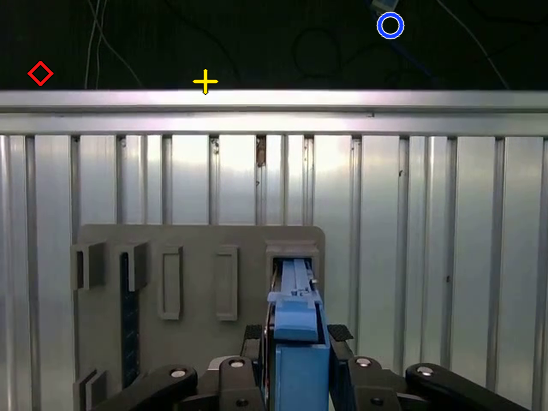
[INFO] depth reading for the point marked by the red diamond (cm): 113.5
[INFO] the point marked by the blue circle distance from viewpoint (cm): 109.6
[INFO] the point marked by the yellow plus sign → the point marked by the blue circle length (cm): 63.1
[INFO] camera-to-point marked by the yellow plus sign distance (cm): 112.3
